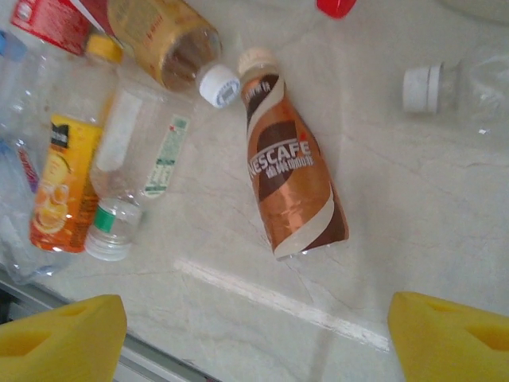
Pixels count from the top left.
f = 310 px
Query: i want the brown-labelled plastic bottle seen at [290, 187] where the orange juice bottle seen at [64, 183] is. how far left/right, up/down and forward/back in camera terms?
Result: Left 19.5 cm, up 0.5 cm and forward 7.5 cm
Query: Horizontally, relative to the brown-labelled plastic bottle seen at [290, 187], is the amber bottle seen at [163, 36] left or right in the picture?
Result: Left
Query: If the gripper fingers can only open to 3 cm, is the brown-labelled plastic bottle seen at [290, 187] narrow enough to fit between them? (Y/N)
Result: N
Query: can you tell me if the orange juice bottle seen at [64, 183] is down or up from the amber bottle seen at [163, 36] in the picture?
Result: Down
